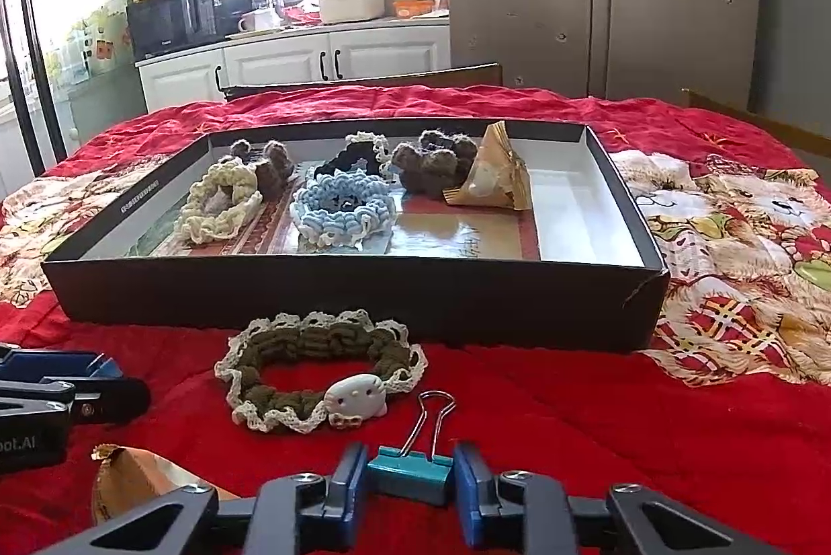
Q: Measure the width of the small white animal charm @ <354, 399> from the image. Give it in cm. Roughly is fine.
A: Around 2 cm, I'd say.
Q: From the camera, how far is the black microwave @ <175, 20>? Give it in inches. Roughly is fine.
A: Maybe 62 in.
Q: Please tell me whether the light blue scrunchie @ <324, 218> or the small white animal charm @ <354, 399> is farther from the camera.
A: That's the light blue scrunchie.
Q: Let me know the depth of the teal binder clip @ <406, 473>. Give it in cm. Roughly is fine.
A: 14 cm from the camera.
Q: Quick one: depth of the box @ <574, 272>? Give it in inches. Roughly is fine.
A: About 7 in from the camera.
